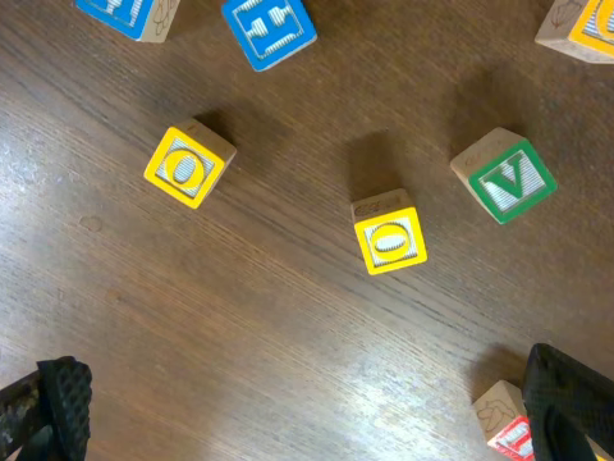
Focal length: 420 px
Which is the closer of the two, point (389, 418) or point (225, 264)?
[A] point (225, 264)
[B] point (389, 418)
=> [A]
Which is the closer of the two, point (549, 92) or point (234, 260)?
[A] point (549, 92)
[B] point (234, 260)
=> [A]
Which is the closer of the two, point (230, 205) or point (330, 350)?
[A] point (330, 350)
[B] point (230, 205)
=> [B]
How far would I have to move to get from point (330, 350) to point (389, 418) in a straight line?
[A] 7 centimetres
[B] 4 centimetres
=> [A]
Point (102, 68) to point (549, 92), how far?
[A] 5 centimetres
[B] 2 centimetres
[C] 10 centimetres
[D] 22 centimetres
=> [D]
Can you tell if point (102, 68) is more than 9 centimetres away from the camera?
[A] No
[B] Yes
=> [B]
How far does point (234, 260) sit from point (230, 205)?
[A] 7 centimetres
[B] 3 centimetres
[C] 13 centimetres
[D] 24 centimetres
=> [B]
